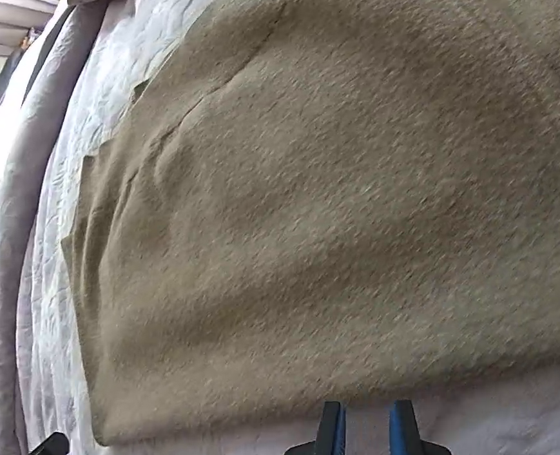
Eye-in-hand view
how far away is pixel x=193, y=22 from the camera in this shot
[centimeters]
That's 28.8 cm.

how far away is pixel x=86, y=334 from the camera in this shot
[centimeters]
That's 35.3 cm.

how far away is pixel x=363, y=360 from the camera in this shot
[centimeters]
That's 14.7 cm.

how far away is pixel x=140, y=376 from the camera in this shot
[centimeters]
That's 26.9 cm.

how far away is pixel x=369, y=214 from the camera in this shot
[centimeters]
That's 16.0 cm.

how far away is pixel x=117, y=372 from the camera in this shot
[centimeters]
That's 29.9 cm.

